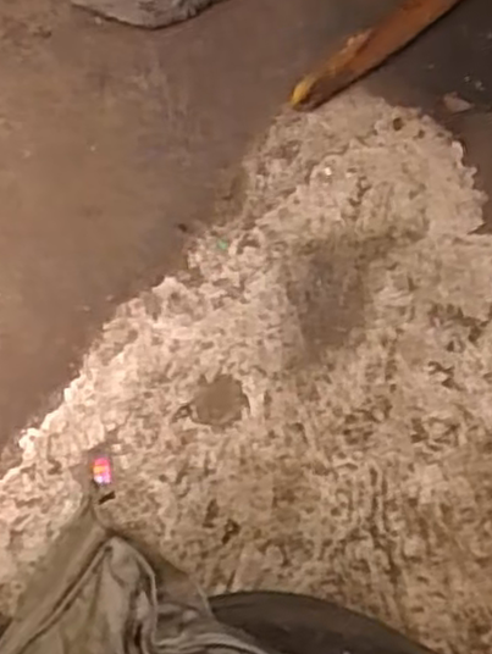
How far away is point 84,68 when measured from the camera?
1278 mm

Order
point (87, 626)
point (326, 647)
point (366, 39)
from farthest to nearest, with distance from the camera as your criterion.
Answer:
point (366, 39) → point (326, 647) → point (87, 626)

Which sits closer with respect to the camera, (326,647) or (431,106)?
(326,647)

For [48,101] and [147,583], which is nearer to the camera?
[147,583]

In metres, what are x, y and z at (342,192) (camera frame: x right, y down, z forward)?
(0.142, -0.199, 1.231)

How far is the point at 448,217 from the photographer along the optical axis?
120.5 centimetres

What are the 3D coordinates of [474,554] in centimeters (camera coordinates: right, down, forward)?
(29.9, 29.4, 112.5)

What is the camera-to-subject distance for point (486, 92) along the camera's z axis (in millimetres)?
1233

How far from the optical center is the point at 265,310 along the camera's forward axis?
1.21 meters

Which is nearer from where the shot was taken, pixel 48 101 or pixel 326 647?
pixel 326 647

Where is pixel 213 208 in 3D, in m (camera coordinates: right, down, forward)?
(-0.047, -0.176, 1.244)

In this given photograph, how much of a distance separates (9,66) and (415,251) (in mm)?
674

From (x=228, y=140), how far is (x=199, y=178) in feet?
0.24

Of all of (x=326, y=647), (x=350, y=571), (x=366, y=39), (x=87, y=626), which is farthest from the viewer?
(x=366, y=39)

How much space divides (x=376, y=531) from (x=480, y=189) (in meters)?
0.50

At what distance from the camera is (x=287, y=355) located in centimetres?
119.5

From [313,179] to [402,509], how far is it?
0.48 m

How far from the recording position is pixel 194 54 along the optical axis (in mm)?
1285

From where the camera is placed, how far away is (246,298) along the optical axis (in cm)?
121.5

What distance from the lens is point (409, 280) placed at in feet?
3.92

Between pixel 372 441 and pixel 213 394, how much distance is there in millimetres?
227

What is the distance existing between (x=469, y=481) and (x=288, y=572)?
0.27 meters

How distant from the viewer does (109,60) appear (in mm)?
1285
